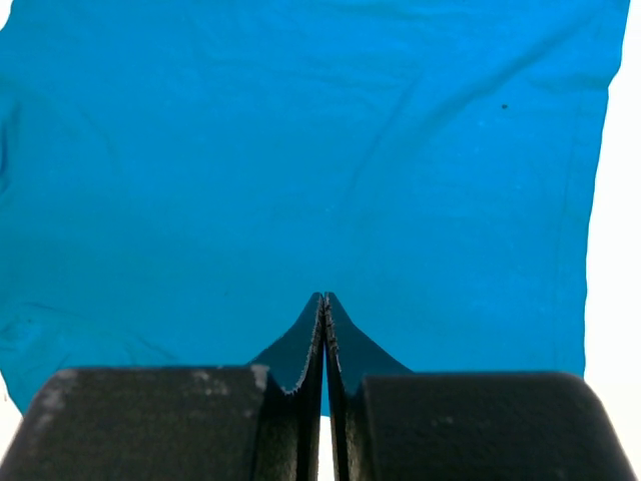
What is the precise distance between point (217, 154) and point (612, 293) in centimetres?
38.6

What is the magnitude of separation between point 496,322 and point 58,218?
44.6cm

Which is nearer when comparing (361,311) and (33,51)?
(361,311)

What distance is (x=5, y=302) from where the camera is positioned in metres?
0.411

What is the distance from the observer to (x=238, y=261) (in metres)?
0.383

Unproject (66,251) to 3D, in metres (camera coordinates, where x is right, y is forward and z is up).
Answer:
(-0.271, 0.404, -0.004)

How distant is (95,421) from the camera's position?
0.103 feet

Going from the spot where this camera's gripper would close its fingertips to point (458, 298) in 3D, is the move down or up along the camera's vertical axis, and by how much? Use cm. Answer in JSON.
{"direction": "down", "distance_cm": 2.9}

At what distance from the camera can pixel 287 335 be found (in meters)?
0.104

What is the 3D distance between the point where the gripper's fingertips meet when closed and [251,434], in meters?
0.118

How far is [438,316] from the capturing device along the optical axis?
14.20 inches

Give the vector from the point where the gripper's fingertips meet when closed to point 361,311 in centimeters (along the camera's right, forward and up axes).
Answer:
(3.2, 21.9, -4.2)

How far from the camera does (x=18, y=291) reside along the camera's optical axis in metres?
0.410

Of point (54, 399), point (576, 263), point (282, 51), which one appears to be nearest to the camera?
point (54, 399)

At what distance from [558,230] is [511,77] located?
0.145 m

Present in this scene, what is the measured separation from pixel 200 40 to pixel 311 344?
39.1 cm

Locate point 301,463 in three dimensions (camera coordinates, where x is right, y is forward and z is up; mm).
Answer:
(-4, 64, -36)

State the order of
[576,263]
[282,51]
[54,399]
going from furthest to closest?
[282,51] > [576,263] > [54,399]

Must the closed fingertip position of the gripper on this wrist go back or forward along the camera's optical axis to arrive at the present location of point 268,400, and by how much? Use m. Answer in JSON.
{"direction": "back", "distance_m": 0.111}

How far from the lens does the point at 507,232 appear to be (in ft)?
1.163

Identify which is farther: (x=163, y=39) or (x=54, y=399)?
(x=163, y=39)

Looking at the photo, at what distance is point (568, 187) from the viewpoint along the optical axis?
349mm

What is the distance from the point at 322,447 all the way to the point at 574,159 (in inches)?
14.19

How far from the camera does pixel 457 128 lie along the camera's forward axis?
1.182 feet

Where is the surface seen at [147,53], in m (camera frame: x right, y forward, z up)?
(-0.184, 0.396, 0.196)

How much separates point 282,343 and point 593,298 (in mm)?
351

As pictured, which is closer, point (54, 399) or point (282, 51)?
point (54, 399)
